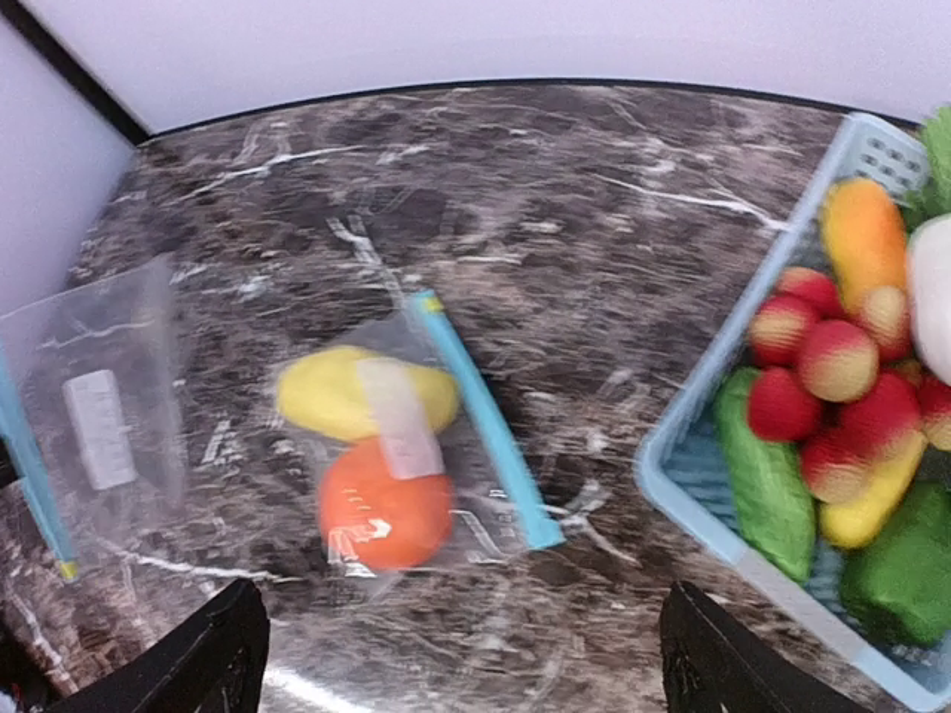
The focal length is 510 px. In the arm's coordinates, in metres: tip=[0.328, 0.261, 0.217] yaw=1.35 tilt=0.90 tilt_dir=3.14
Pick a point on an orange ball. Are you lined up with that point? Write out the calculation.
Orange ball: pixel (394, 523)
Going straight down, the gripper lands at: (559, 586)
Offset right in the image ≈ -0.076 m
Offset up in the image ≈ 0.035 m
Image right, in the arm's axes = (cos(yaw), sin(yaw)) = (cos(1.35), sin(1.35)) = (0.219, 0.976)
Image up, in the arm's axes = (-sin(yaw), cos(yaw)) = (-0.976, 0.219)
Move = offset right · image right + offset up · image up = -0.076 · (0.219, 0.976) + 0.035 · (-0.976, 0.219) = (-0.051, -0.067) m
Goal = tip + move = (0.328, 0.261) + (-0.051, -0.067) = (0.277, 0.194) m
Length of the move = √((-0.051)² + (-0.067)²) = 0.084 m
Lined up (within 0.02 m)? 0.084 ≥ 0.02, so no
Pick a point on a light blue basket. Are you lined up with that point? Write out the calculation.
Light blue basket: pixel (681, 467)
Going straight down, the gripper lands at: (559, 586)
Offset right in the image ≈ 0.077 m
Offset up in the image ≈ 0.064 m
Image right, in the arm's axes = (cos(yaw), sin(yaw)) = (cos(1.35), sin(1.35)) = (0.219, 0.976)
Image up, in the arm's axes = (-sin(yaw), cos(yaw)) = (-0.976, 0.219)
Move = offset right · image right + offset up · image up = 0.077 · (0.219, 0.976) + 0.064 · (-0.976, 0.219) = (-0.046, 0.089) m
Goal = tip + move = (0.328, 0.261) + (-0.046, 0.089) = (0.282, 0.350) m
Length of the move = √((-0.046)² + 0.089²) = 0.100 m
Lined up (within 0.02 m)? 0.100 ≥ 0.02, so no
